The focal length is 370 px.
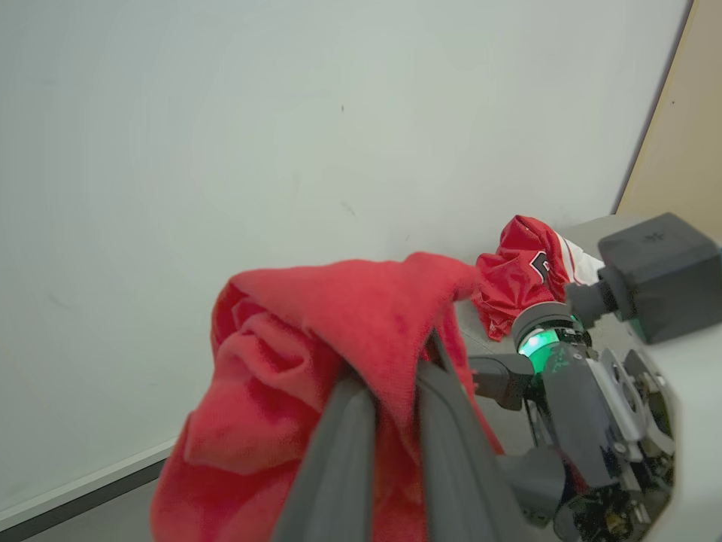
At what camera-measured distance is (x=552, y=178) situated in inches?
43.58

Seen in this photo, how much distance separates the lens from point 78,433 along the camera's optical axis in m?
0.530

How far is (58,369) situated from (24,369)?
0.114ft

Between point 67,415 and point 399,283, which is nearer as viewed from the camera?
point 399,283

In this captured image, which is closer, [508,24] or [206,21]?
[206,21]

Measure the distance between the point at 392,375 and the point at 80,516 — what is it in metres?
0.772

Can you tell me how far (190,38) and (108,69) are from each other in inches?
3.84

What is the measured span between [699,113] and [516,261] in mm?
1343

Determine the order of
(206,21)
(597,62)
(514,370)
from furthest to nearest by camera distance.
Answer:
(597,62)
(206,21)
(514,370)

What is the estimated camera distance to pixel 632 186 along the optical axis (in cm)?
146.1

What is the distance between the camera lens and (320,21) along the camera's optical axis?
1.721 feet

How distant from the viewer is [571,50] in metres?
0.915

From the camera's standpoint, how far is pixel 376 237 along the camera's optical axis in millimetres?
749

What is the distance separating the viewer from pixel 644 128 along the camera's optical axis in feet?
4.762

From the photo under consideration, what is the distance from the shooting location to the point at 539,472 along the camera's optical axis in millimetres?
131

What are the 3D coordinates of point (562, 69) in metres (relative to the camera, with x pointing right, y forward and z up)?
(0.526, 0.924, 0.526)

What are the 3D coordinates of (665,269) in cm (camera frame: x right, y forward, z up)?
(9.1, 10.1, 0.1)

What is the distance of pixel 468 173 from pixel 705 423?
0.820 metres

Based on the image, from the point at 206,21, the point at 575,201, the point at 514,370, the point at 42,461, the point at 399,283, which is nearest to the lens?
the point at 399,283

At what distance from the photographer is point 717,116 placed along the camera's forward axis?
117.9 cm

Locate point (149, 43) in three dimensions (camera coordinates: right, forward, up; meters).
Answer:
(-0.235, 0.422, 0.253)

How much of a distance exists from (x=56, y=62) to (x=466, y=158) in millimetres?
707

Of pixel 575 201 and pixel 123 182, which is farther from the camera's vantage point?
pixel 575 201
